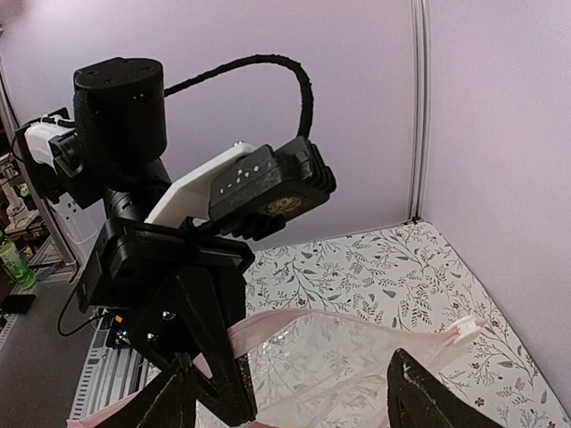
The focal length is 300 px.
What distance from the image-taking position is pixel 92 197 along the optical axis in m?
0.217

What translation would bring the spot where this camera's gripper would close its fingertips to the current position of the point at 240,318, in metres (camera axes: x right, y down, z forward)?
(-0.025, 0.002, 0.055)

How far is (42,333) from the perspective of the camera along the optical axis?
55.3 cm

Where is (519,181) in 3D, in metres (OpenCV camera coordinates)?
(0.403, -0.054, 0.418)

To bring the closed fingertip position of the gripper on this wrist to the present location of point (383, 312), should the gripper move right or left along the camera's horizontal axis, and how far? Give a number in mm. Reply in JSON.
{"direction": "right", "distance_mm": 186}

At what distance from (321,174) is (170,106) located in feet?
1.956

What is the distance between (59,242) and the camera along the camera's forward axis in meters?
0.708

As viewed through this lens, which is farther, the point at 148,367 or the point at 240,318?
the point at 148,367

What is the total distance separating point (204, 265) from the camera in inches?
5.87

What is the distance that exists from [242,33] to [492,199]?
1.991 feet

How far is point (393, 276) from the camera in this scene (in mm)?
630

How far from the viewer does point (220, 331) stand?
0.426 feet

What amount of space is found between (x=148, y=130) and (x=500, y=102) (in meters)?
0.551

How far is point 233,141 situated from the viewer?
0.671 metres

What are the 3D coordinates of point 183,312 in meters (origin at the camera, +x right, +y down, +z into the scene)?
(-0.047, 0.046, 0.128)

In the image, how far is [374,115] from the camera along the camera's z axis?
687 millimetres

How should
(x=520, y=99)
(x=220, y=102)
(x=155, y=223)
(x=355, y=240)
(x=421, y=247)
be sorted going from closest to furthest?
(x=155, y=223)
(x=520, y=99)
(x=220, y=102)
(x=421, y=247)
(x=355, y=240)

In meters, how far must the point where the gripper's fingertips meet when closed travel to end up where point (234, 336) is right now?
0.047

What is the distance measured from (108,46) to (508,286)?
96.0 centimetres

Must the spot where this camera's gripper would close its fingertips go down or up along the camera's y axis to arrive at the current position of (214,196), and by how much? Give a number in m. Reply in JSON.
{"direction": "up", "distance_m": 0.059}

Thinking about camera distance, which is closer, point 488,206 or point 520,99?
point 520,99

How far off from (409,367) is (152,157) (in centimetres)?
18.1

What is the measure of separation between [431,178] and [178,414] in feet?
2.573

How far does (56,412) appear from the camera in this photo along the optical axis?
1.254 ft

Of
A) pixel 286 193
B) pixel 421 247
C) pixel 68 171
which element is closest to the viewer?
pixel 286 193

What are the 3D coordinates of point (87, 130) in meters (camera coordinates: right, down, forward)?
(-0.117, -0.048, 0.149)

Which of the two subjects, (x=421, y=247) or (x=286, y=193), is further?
(x=421, y=247)
